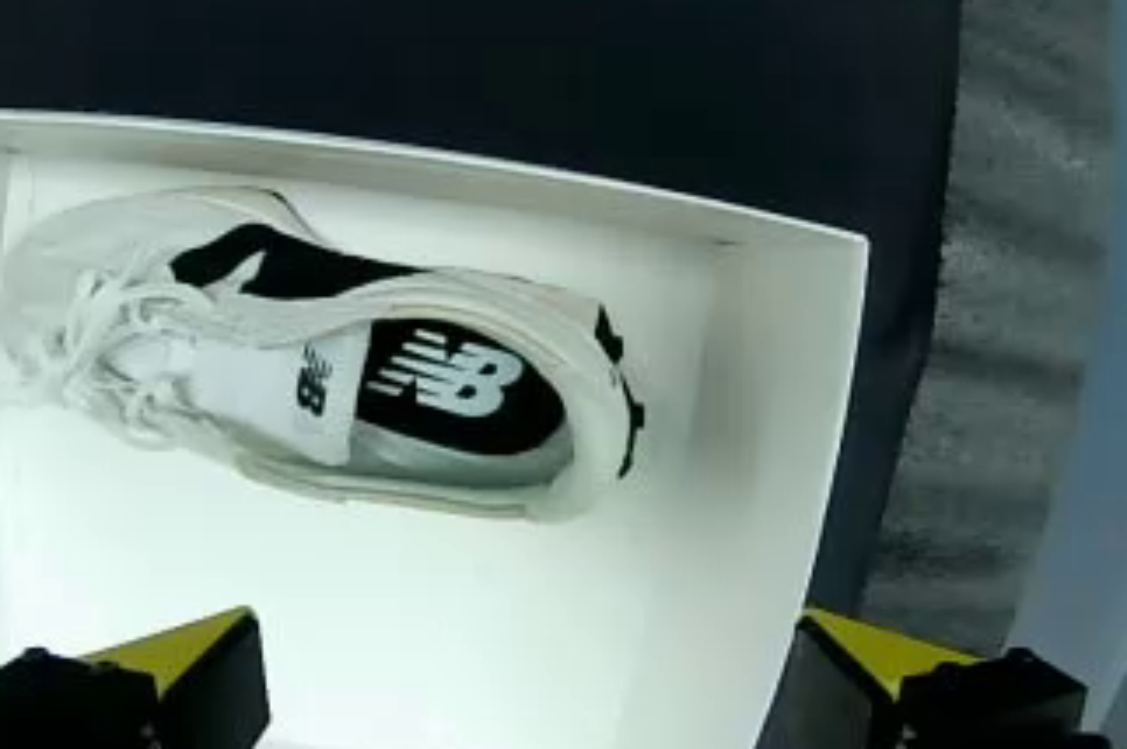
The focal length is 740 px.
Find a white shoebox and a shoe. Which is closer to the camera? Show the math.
White shoebox: at (519, 708), depth ~ 35.1 cm
Shoe: at (183, 316), depth ~ 24.3 cm
Comparison: 24.3 < 35.1
Answer: shoe
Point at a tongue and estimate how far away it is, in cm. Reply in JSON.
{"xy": [295, 397], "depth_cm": 24.6}
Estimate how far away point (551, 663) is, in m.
0.348
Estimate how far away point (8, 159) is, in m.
0.310
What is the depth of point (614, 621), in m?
0.347
